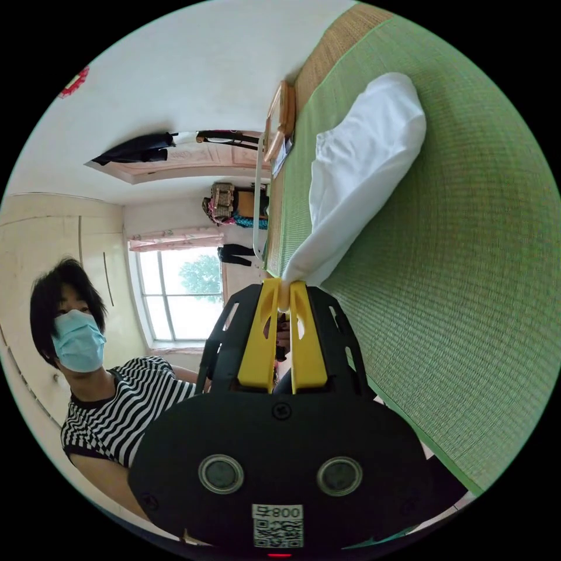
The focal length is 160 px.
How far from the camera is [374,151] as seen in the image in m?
0.203

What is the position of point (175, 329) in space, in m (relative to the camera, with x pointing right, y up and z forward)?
(-3.020, -1.262, 3.916)

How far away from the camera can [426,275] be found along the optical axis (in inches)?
6.53

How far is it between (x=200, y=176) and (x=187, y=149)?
2.397ft

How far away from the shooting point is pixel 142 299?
3427 millimetres

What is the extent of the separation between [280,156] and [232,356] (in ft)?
3.217

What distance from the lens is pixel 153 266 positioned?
3.301 metres

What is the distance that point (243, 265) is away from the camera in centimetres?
356.9

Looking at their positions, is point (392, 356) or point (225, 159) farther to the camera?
point (225, 159)

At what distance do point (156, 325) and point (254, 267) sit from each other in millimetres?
3283

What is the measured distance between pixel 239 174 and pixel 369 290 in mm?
2500

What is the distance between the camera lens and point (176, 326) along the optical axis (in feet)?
12.824

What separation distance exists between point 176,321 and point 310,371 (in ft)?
16.038

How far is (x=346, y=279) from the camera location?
329 millimetres

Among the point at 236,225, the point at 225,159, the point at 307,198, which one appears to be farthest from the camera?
the point at 236,225

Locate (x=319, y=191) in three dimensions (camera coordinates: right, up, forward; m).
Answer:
(0.094, 0.234, 0.373)

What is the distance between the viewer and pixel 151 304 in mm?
3559

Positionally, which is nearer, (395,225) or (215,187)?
(395,225)

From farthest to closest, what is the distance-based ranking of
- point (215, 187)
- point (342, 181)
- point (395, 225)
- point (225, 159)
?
point (215, 187) > point (225, 159) > point (342, 181) > point (395, 225)

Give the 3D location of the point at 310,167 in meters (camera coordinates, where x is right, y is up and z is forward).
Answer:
(0.095, 0.401, 0.477)

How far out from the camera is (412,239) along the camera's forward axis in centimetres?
18.1

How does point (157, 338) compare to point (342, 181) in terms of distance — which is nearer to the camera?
point (342, 181)

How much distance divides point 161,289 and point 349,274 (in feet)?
14.959
